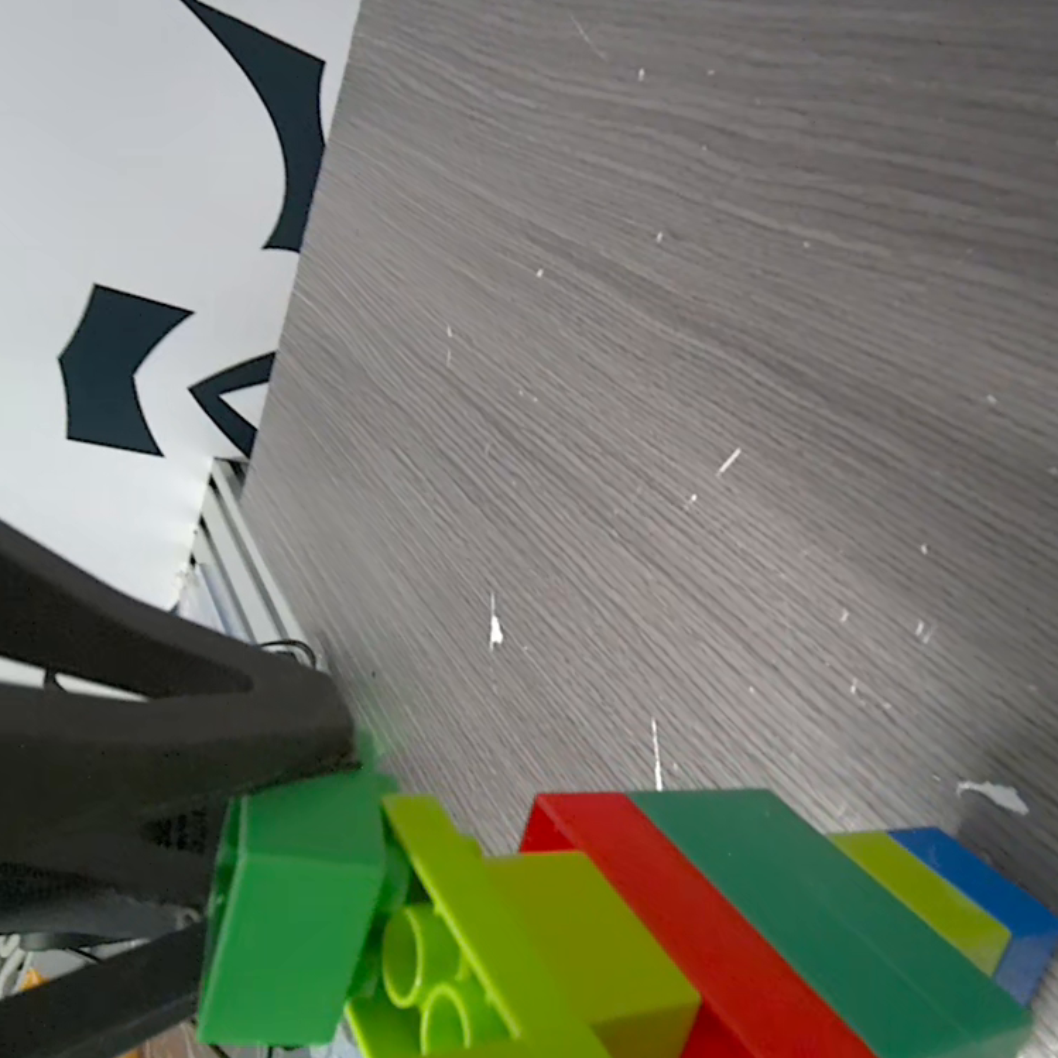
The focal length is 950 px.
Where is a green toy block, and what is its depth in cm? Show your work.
Location: (626, 988)
Endpoints: (522, 856), (679, 1055)
Size in the image = √((679 − 522)² + (1055 − 856)²) = 253 px
Real size ≈ 3.5 cm
Distance = focal length × real size / size in the image = 950 × 3.5 / 253 = 13.1 cm
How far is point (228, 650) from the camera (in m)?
0.141
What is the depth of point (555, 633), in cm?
33.3
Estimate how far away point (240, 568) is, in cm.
62.1
